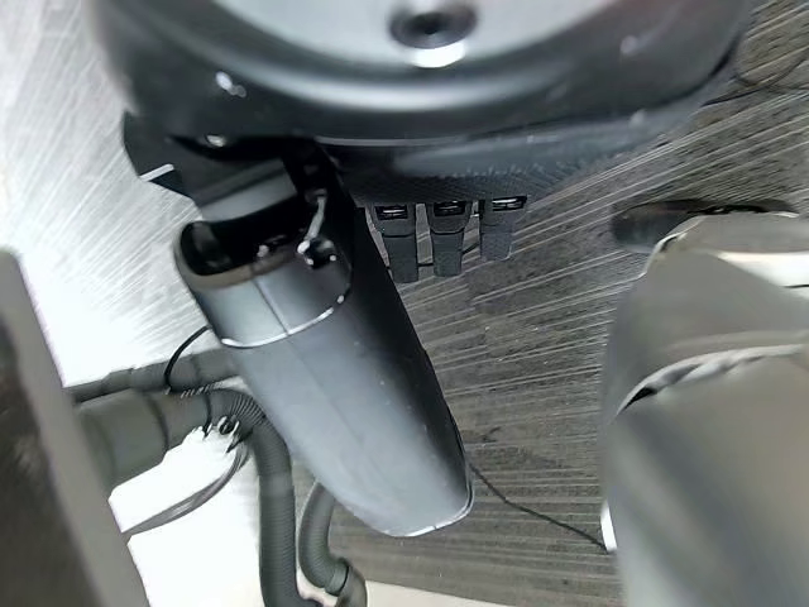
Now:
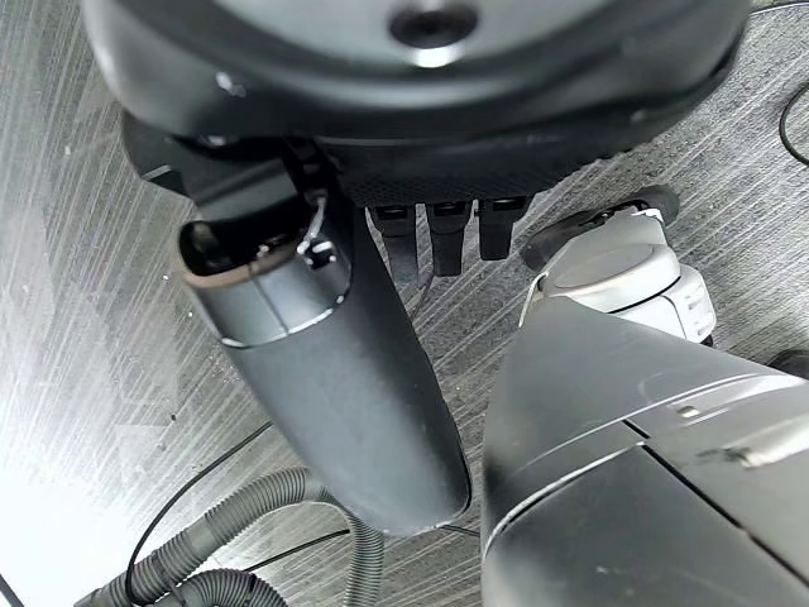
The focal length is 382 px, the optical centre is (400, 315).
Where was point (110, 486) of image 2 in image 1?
[128, 298]
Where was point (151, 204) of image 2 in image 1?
hidden
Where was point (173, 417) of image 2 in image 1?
hidden
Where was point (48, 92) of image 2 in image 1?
out of view
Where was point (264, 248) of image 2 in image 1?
on the gripper
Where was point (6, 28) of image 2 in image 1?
out of view
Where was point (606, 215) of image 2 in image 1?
[721, 210]
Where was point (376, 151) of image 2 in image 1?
on the gripper
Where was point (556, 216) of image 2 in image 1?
[665, 197]
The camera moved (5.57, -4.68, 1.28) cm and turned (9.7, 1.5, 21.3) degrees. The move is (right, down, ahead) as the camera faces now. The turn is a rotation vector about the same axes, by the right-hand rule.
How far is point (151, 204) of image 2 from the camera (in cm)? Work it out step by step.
Match in image 1: hidden, so can't triangulate
Depth by eye: about 80.5 cm
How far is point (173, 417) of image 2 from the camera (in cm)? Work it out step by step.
Match in image 1: hidden, so can't triangulate
Depth by eye: about 97.8 cm
